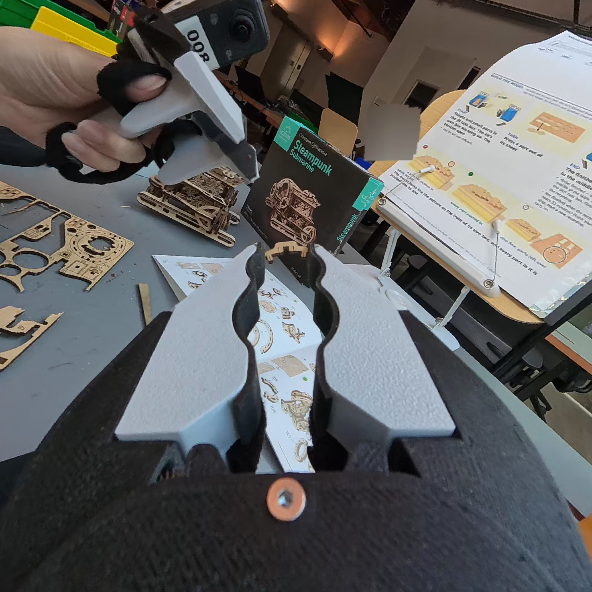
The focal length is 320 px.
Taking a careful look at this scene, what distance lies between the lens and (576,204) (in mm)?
395

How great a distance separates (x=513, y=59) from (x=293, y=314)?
1.685ft

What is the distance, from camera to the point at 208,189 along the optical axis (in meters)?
0.398

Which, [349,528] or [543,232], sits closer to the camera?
[349,528]

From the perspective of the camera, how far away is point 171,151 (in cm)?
22.0

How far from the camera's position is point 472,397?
0.072 m

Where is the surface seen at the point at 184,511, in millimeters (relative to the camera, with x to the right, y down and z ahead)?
(-17, 32, 51)

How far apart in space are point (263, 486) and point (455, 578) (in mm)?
28

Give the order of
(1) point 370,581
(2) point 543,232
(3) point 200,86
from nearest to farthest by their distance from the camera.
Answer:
(1) point 370,581 < (3) point 200,86 < (2) point 543,232

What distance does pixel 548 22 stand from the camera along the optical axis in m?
3.337

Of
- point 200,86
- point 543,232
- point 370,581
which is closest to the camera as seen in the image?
point 370,581

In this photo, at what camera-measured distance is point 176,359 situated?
80mm

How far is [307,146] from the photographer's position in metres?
0.437

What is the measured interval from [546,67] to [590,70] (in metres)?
0.052

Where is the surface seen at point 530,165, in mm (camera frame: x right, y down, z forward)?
(312, -176, 425)

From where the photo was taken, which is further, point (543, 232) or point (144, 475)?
point (543, 232)

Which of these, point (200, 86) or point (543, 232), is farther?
point (543, 232)

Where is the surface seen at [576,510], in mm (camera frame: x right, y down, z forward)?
(314, 238, 387)

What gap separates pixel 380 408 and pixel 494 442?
0.84 inches

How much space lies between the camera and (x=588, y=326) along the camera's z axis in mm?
3760

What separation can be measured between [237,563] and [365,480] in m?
0.022

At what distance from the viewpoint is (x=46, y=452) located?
0.202ft
